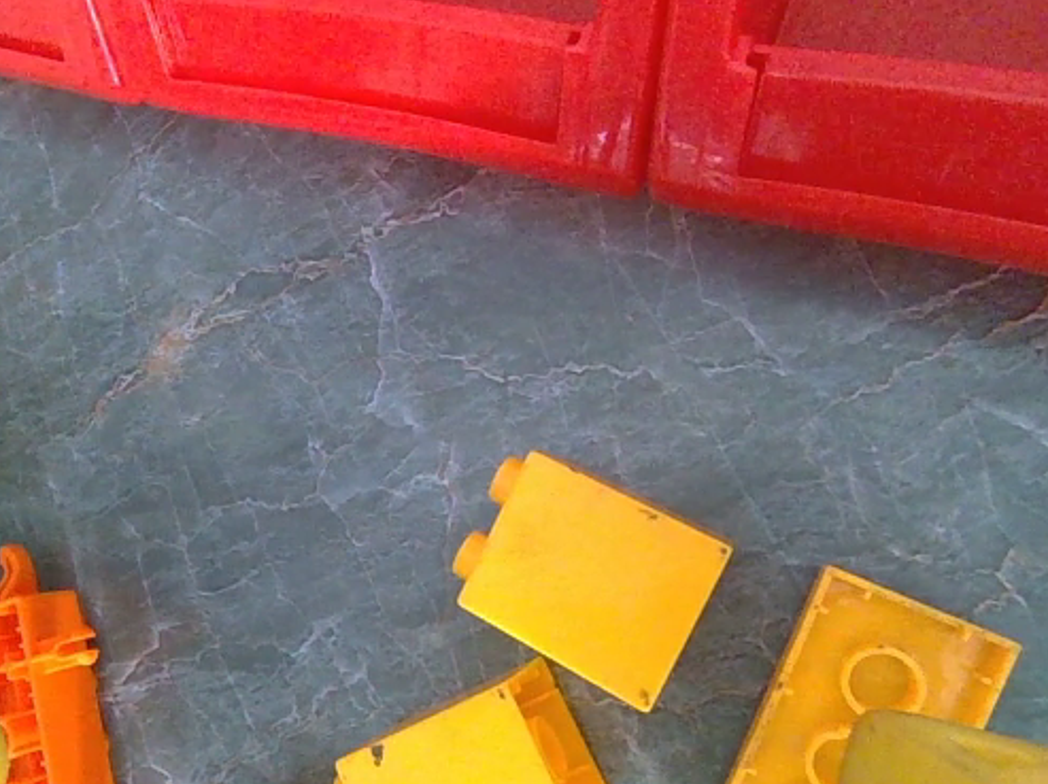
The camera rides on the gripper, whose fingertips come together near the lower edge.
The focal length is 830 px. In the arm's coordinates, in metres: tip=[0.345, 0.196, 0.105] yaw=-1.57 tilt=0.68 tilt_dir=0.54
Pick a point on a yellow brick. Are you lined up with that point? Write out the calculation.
Yellow brick: at (581, 572)
Where the gripper would land if lowered vertically: (548, 673)
Gap right in the image ≈ 0.006 m
Gap up in the image ≈ 0.018 m
Image right, in the arm's axes = (cos(yaw), sin(yaw)) = (cos(-1.57), sin(-1.57)) = (0.001, -1.000)
Image up, in the arm's axes = (-sin(yaw), cos(yaw)) = (1.000, 0.001)
Move = gap right * image right + gap up * image up = 0.006 * (0.001, -1.000) + 0.018 * (1.000, 0.001) = (0.018, -0.006) m
New position = tip + move = (0.345, 0.196) + (0.018, -0.006) = (0.363, 0.190) m
Length of the move = sqrt(0.018^2 + (-0.006)^2) = 0.019 m
Lined up (within 0.02 m)? 0.019 < 0.02, so yes
